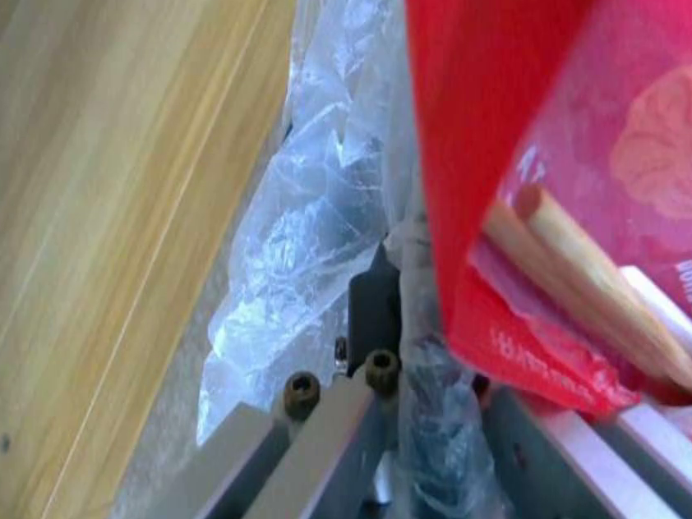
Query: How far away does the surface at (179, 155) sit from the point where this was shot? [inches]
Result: 15.3 inches
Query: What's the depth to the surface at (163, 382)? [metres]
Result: 0.467 metres
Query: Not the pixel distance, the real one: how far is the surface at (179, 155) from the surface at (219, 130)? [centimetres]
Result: 4.1 centimetres
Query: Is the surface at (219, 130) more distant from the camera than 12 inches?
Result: yep
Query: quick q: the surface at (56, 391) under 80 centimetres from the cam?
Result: yep
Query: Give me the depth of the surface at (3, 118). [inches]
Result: 17.1 inches
